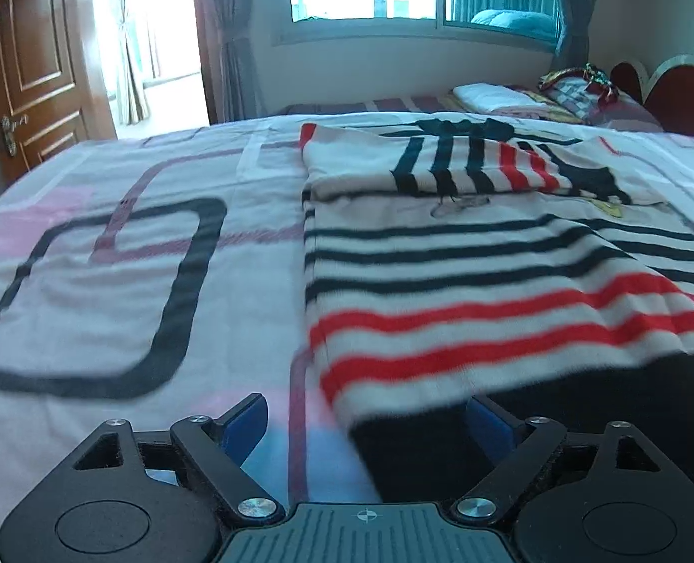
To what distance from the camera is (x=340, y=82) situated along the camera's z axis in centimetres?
182.2

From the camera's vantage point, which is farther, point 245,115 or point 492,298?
point 245,115

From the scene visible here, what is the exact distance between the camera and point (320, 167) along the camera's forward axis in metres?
0.387

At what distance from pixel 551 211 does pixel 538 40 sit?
2.170 meters

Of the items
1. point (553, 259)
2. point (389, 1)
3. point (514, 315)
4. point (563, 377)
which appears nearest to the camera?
point (563, 377)

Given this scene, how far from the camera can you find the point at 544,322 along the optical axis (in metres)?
0.212

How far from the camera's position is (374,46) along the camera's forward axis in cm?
172.4

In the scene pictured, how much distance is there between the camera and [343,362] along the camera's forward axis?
19.4 centimetres

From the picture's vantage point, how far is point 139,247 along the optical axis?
30.4 cm

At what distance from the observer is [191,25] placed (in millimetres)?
2569

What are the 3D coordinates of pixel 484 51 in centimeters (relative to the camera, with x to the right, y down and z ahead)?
(75.6, -134.2, 174.0)

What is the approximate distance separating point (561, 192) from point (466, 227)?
0.157 metres

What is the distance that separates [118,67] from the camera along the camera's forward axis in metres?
2.633

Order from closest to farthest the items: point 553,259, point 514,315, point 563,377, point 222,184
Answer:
point 563,377 → point 514,315 → point 553,259 → point 222,184

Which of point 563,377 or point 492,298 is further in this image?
point 492,298

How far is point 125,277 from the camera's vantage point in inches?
10.71

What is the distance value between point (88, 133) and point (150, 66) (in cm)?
169.2

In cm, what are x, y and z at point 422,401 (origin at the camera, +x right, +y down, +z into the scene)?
(3.7, 5.9, 17.4)

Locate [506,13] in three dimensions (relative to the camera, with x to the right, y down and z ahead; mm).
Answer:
(1059, -1903, 1919)

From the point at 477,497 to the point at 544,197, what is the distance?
36.1 centimetres

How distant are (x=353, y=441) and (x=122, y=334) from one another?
174 millimetres

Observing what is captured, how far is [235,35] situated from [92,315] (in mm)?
1822

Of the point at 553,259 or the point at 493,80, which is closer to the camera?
the point at 553,259
